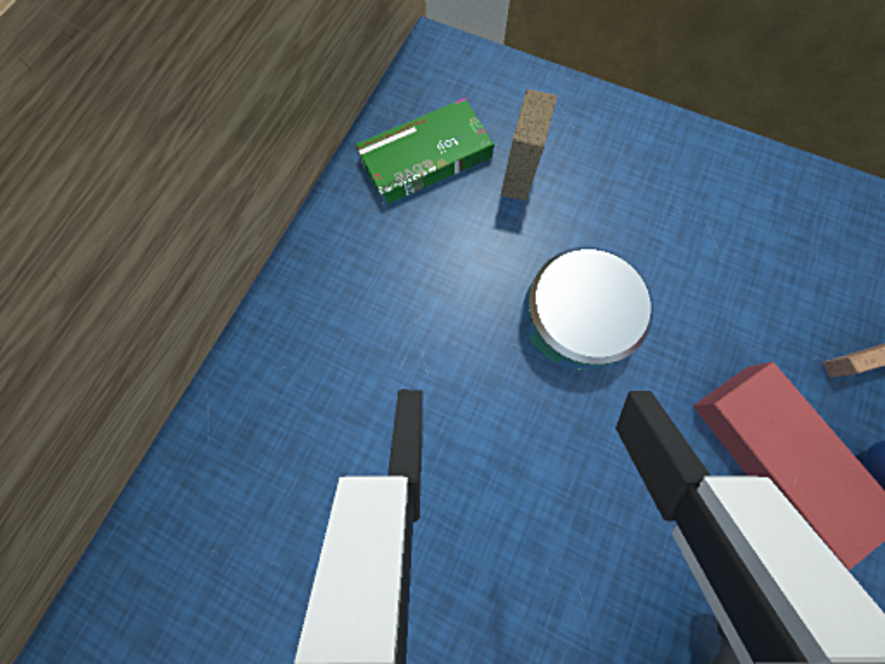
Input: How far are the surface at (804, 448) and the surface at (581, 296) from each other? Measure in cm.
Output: Approx. 17 cm
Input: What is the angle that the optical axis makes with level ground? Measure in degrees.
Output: Approx. 76°
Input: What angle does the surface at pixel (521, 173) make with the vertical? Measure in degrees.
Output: Approx. 0°
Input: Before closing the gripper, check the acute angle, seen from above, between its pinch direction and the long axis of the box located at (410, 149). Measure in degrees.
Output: Approx. 26°
